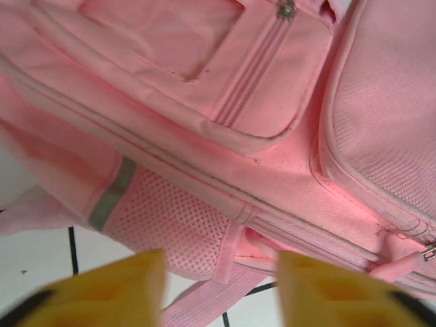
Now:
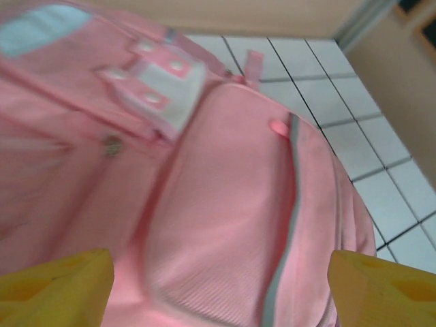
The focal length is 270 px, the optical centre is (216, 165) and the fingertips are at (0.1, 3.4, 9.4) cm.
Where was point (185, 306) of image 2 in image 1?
[370, 181]
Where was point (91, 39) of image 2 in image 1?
out of view
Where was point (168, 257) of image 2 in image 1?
[347, 131]
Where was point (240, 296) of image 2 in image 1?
[426, 184]
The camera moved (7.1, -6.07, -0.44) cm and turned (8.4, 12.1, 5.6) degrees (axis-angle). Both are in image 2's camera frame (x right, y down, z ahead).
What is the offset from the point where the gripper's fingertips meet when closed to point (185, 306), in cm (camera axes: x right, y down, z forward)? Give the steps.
In image 1: (370, 181)
Lens distortion: small
With the camera's turn undone = (370, 181) rotated by (-8.4, -12.1, -5.6) degrees = (306, 207)
Parallax in x = 306 - 185 = 121 px
Pixels from centre = 306 - 216 = 90 px
Depth = (focal length * move right - pixels from centre * move ahead) / parallax = (270 * 7.1 - 90 * (-0.44)) / 121 = (1917 - (-39.6)) / 121 = 1956.6 / 121 = 16.2 cm
Right of the camera = (x - centre x) * depth / focal length = (185 - 216) * 16.2 / 270 = -1.9 cm
Down from the camera = (y - centre y) * depth / focal length = (306 - 165) * 16.2 / 270 = 8.5 cm
Offset = (right, down, depth) - fingertips = (-1.9, 8.5, 16.2) - (0.1, 3.4, 9.4) = (-2.0, 5.1, 6.8) cm
Would closing now pinch that exact spot? no
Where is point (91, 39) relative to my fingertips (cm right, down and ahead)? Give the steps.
In image 1: out of view, so can't triangulate
Depth by eye ≈ 24.1 cm
Right of the camera ≈ -11.3 cm
Down from the camera ≈ -11.4 cm
Offset = (right, down, depth) - fingertips = (-11.3, -11.4, 24.1) - (0.1, 3.4, 9.4) = (-11.4, -14.8, 14.7) cm
Would closing now pinch that exact spot? no
